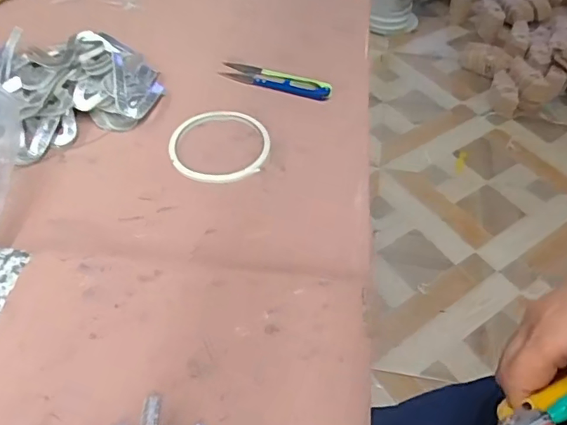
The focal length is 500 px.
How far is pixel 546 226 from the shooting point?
52.39 inches

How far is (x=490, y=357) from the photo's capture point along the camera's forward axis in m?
1.077

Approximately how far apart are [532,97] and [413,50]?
1.541ft

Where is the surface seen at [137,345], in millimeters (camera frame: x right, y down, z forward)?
(-89, 81, 306)

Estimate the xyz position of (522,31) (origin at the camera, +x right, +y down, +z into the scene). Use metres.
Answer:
(0.843, -0.637, 1.749)

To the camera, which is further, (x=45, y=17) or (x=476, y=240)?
(x=476, y=240)

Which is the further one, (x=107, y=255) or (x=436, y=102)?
(x=436, y=102)

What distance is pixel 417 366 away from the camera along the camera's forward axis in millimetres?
1068

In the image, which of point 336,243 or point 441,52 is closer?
point 336,243

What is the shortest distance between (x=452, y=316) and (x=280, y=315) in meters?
0.926

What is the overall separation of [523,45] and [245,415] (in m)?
1.830

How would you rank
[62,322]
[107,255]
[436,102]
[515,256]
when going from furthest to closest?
[436,102] > [515,256] > [107,255] > [62,322]

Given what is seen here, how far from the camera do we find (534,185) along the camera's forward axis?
142.2 cm

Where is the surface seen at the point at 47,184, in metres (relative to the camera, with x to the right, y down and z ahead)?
(-0.196, -0.023, 0.417)

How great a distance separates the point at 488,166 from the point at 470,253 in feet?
1.111

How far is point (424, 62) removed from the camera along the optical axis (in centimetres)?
180.9

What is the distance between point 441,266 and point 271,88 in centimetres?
86.5

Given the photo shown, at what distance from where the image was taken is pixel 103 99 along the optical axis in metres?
0.464

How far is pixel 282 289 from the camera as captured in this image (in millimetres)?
334

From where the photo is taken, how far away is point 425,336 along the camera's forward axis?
3.637 feet

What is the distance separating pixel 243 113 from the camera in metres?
0.479

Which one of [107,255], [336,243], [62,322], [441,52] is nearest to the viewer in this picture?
[62,322]

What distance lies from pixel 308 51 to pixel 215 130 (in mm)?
157
